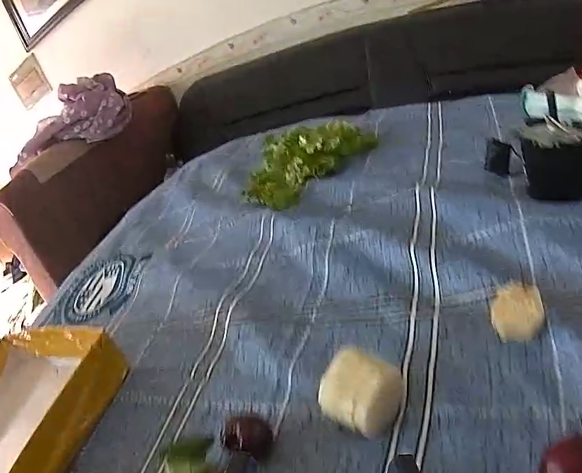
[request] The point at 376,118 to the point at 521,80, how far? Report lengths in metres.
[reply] about 0.89 m
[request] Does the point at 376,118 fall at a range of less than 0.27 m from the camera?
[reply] no
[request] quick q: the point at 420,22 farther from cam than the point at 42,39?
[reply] no
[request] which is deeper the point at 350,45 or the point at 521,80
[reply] the point at 350,45
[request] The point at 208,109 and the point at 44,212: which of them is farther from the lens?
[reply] the point at 208,109
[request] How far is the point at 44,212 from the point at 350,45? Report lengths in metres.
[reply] about 1.15 m
